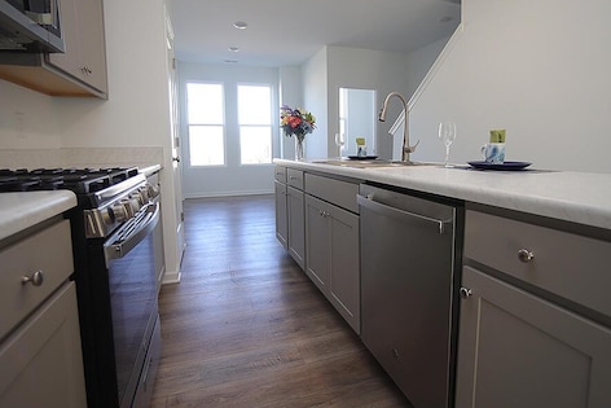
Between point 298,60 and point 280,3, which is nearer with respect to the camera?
point 280,3

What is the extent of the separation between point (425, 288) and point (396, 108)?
5.23m

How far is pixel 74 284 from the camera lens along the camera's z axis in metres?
0.90

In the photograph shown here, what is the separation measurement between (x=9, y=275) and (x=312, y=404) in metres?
1.16

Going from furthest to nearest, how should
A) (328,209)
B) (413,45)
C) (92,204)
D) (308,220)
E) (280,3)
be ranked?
(413,45) > (280,3) > (308,220) > (328,209) > (92,204)

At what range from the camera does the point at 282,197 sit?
2.99 meters

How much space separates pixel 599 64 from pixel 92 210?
10.1 feet

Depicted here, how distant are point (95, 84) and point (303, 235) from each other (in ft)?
5.38

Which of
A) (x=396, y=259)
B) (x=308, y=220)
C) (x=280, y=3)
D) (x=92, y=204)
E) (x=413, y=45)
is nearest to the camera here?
(x=92, y=204)

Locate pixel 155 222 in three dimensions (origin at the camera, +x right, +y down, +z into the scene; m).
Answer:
(-0.69, 0.08, 1.61)

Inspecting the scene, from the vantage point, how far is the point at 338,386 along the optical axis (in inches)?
58.1

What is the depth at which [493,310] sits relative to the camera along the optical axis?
2.70 feet

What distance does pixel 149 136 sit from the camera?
245cm

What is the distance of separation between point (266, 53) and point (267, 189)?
290 centimetres

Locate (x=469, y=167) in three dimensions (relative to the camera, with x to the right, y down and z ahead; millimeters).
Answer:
(803, -180, 1513)

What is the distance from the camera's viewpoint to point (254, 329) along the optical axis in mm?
1964

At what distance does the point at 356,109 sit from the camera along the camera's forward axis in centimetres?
696

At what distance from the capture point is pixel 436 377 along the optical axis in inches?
41.2

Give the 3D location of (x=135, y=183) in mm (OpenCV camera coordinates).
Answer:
(-670, -90, 1363)

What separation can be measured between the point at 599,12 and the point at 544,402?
8.93 feet

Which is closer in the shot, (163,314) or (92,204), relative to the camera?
(92,204)

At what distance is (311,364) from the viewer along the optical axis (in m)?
1.63

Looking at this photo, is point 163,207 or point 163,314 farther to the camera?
point 163,207
